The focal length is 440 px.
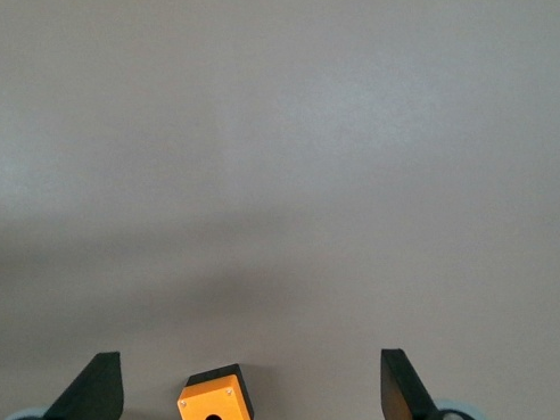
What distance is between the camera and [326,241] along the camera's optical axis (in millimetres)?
573

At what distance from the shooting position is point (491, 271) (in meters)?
0.569

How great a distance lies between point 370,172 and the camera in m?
0.560

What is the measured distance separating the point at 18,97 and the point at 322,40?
1.312 ft

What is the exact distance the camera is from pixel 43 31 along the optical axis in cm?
55.5

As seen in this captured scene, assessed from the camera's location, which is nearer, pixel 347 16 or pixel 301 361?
pixel 347 16

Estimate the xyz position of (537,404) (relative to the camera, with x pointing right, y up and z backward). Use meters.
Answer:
(0.342, -0.258, -0.587)

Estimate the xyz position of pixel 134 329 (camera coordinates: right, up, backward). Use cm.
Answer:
(-19.5, -16.0, -59.5)

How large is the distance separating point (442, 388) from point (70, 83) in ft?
2.072

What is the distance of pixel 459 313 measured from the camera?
57.7cm

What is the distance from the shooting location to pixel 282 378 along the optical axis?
0.596 m

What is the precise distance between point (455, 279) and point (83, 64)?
555 millimetres

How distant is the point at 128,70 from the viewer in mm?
557

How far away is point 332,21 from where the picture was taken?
54.0 cm

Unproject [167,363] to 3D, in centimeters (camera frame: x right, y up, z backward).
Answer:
(-15.2, -20.7, -59.9)

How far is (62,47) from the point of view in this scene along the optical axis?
0.557 metres

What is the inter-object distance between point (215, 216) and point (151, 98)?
0.172m

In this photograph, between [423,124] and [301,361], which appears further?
[301,361]

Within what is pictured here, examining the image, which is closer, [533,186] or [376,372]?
[533,186]

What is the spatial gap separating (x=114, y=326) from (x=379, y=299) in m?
0.355

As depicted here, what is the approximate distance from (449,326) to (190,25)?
0.511 meters
